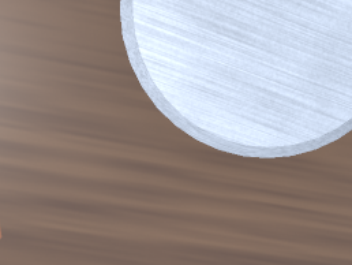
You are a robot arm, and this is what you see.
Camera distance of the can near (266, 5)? Approximately 16.7 cm.
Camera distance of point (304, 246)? Approximately 21.3 cm.
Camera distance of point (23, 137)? Approximately 21.1 cm.
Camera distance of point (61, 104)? Approximately 20.9 cm.
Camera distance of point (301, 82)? Approximately 17.0 cm.
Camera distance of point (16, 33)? Approximately 20.6 cm.
